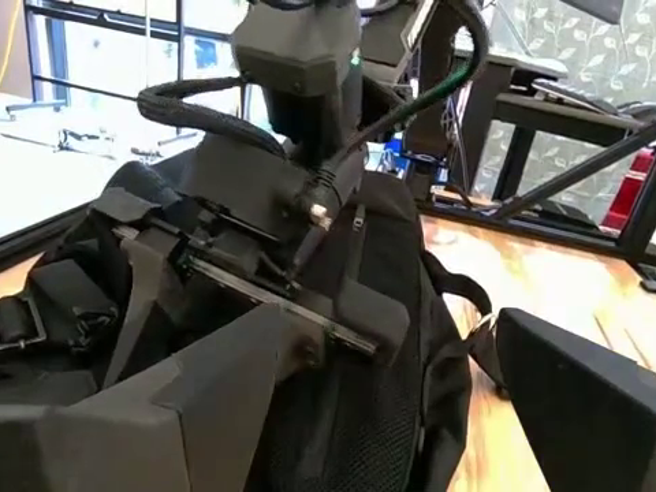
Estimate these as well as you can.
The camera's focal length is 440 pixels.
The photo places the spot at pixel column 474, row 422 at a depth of 12.6 in.
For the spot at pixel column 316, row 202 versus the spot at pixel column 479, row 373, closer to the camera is the spot at pixel column 316, row 202.
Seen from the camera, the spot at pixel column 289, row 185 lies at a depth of 8.2 in.
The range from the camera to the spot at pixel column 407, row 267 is 14.8 in.
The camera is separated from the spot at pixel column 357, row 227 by 16.6 in.
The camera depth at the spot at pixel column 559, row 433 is 3.0 in.
